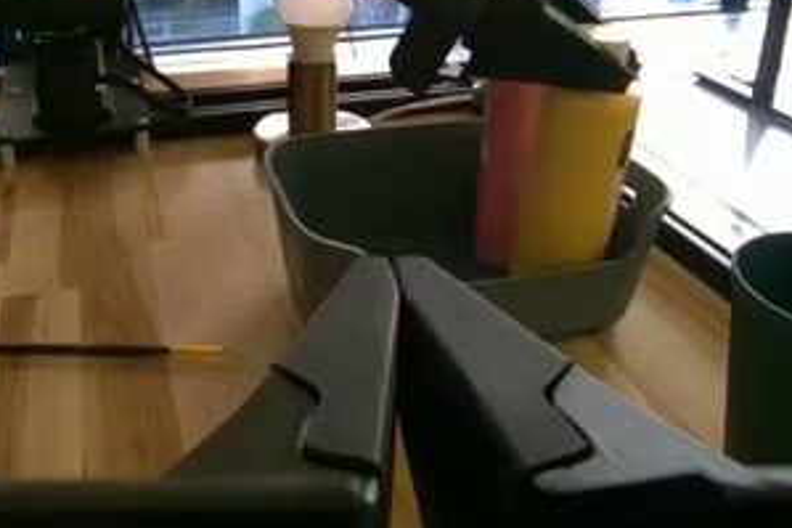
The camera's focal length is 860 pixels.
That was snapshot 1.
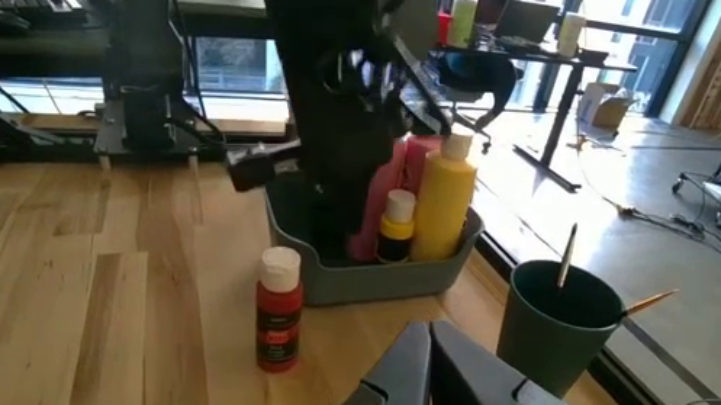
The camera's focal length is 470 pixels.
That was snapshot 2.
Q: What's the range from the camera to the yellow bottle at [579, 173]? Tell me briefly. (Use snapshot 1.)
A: 16.9 inches or so.
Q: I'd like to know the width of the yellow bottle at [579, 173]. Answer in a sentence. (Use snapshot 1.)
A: I'd say 3.1 inches.
